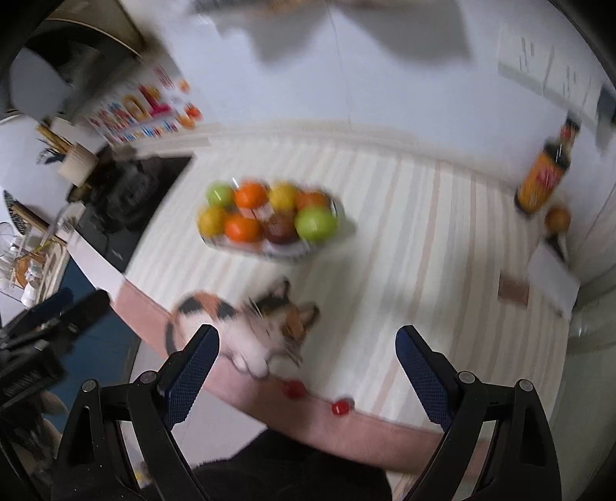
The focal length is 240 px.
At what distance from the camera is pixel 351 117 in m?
0.421

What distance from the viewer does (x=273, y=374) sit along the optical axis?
33.4cm

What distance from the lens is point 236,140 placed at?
1.925 feet

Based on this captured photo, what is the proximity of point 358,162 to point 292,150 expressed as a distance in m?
0.160

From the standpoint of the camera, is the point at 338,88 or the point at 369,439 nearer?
the point at 369,439

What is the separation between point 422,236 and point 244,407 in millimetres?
407

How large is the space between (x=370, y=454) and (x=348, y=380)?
0.127 m

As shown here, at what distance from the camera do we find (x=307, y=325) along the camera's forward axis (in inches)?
13.97

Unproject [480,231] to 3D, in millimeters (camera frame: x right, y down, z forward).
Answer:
(317, -55, 348)

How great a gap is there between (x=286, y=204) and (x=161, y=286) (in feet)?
1.050

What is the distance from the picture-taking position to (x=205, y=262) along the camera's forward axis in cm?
44.3

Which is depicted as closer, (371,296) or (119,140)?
(371,296)

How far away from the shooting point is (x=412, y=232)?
37.7 centimetres

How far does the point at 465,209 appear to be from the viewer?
370 millimetres

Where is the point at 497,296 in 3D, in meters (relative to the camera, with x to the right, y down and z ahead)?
(0.318, 0.058, 0.299)

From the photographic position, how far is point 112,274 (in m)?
0.506

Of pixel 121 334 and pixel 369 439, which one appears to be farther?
pixel 121 334

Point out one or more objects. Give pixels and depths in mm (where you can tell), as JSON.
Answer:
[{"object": "white oval plate", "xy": [285, 253], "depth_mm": 393}, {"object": "sauce bottle", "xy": [545, 177]}, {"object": "brown fruit", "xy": [557, 220]}]
